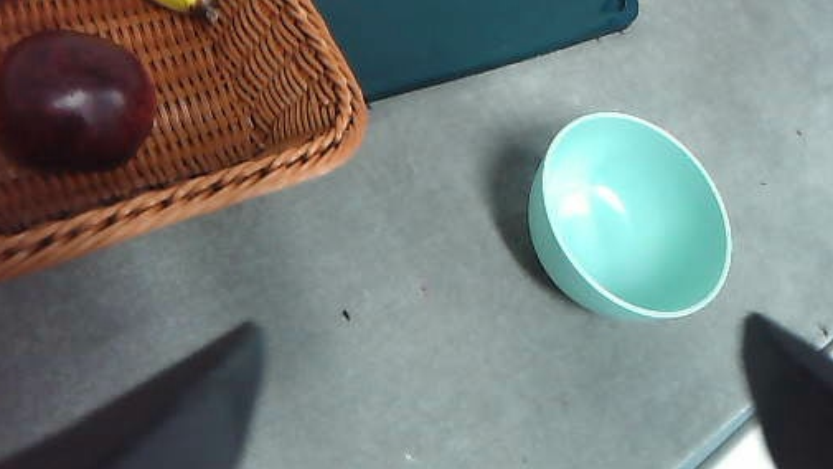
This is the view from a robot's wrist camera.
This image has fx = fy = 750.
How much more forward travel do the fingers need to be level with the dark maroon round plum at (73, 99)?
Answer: 17.2 cm.
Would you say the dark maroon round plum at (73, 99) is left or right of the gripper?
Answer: Left.
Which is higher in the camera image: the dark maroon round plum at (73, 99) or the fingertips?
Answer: The dark maroon round plum at (73, 99).
